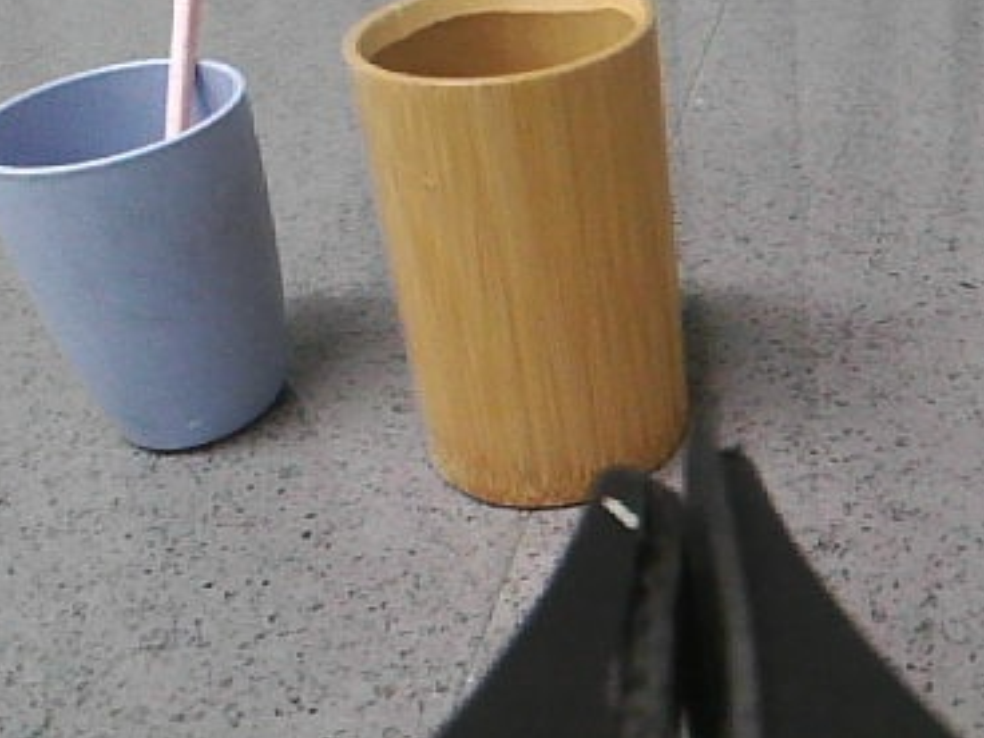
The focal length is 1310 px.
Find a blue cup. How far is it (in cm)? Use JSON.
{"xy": [135, 233], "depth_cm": 36.5}
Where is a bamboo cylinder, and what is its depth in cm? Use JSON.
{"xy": [509, 89], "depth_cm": 31.9}
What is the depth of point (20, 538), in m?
0.38
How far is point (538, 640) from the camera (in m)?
0.08
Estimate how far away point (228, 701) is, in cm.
32.2
